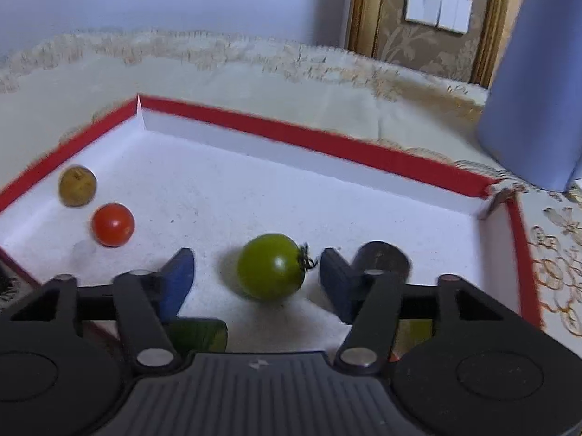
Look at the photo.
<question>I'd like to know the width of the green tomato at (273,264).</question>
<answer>0.031 meters</answer>
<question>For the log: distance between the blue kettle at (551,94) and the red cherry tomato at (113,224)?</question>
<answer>0.375 meters</answer>
